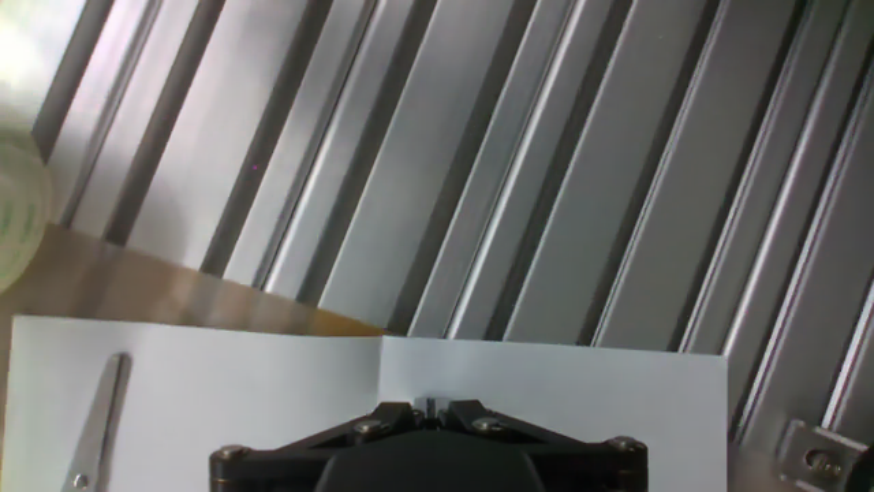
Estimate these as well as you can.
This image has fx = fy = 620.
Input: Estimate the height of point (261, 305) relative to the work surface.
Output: 0.0 inches
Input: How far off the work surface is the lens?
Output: 10.4 inches
